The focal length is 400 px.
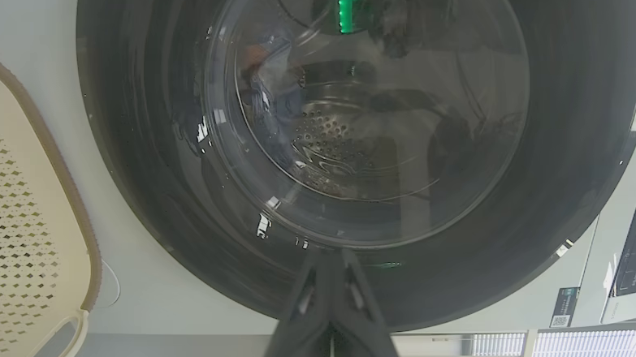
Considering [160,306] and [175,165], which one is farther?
[160,306]

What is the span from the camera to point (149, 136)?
36.7cm

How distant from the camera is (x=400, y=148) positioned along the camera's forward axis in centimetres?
39.1

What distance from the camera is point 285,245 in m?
0.420

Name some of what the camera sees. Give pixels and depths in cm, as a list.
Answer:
- door (131, 67): 34.1 cm

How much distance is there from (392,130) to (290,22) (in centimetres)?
13.8

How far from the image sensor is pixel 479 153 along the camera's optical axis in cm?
36.3

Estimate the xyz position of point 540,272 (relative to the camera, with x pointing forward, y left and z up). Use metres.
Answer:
(0.365, -0.215, -0.091)

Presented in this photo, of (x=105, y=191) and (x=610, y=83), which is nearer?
(x=610, y=83)

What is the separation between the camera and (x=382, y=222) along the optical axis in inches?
16.15

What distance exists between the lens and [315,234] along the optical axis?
16.64 inches

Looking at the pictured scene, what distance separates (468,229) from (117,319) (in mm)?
476

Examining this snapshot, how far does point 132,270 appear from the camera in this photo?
49.9 centimetres

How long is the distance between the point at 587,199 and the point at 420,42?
200 millimetres

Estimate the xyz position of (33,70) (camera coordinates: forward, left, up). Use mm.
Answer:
(395, 277, 106)

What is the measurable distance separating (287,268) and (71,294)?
9.86 inches

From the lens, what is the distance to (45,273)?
462 millimetres

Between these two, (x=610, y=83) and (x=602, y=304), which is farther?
(x=602, y=304)
